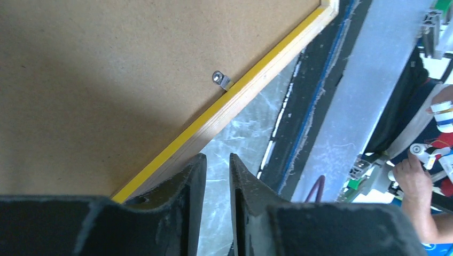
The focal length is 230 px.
**Question:** Does the TCP fall short of the small metal clip at x=220, y=79 after 0.018 meters along its heading? Reply YES or NO.
**Answer:** YES

**Question:** Should the TCP slide left or right to align with the brown backing board at x=109, y=62? Tell me briefly.
**Answer:** Left, I think.

